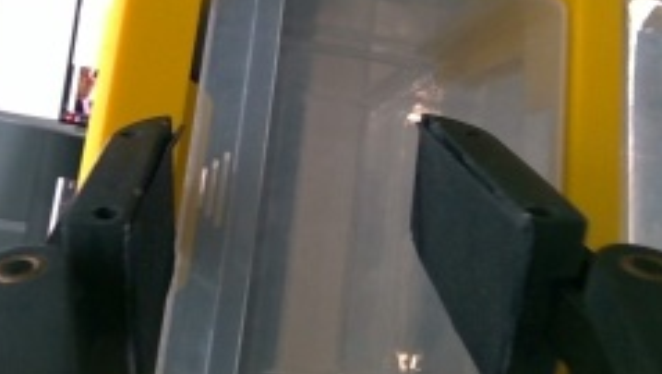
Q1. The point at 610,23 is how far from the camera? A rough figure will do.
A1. Roughly 14 cm

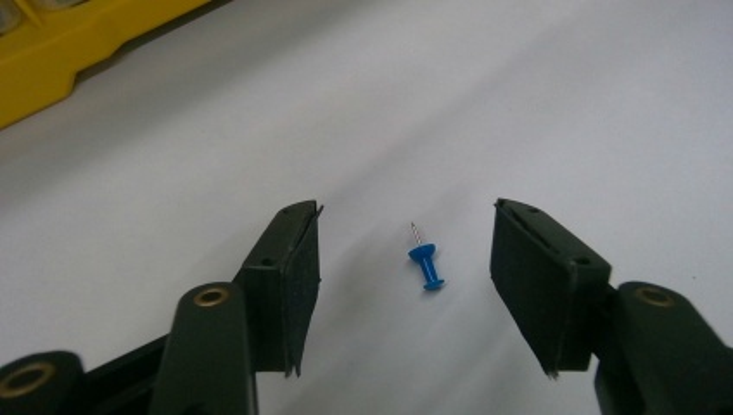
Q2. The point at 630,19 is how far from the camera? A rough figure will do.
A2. Roughly 18 cm

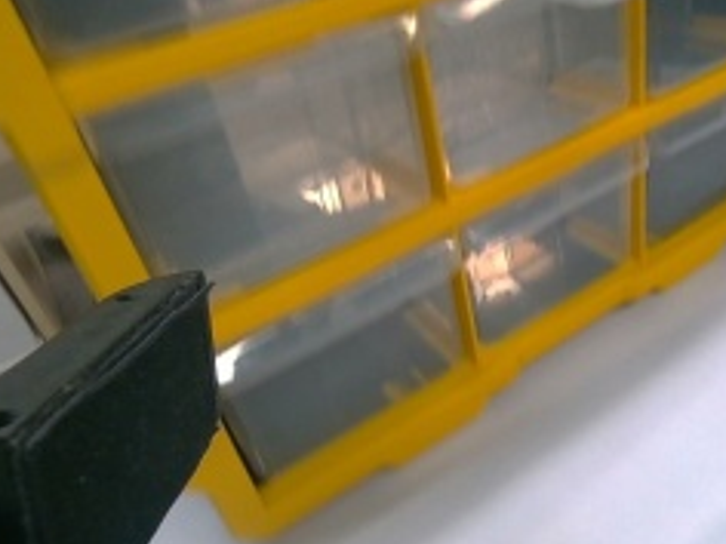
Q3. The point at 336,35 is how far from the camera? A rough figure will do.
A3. Roughly 23 cm

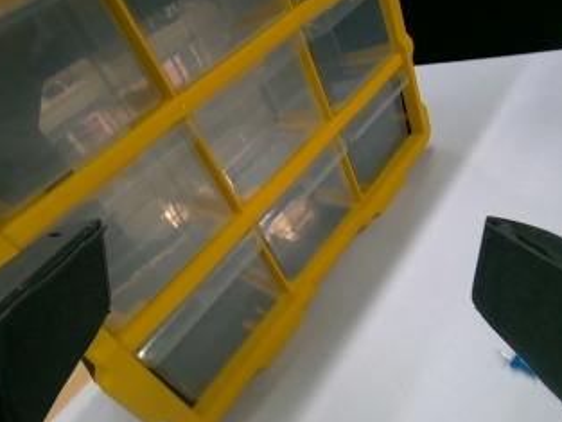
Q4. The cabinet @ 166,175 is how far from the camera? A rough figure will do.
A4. Roughly 23 cm

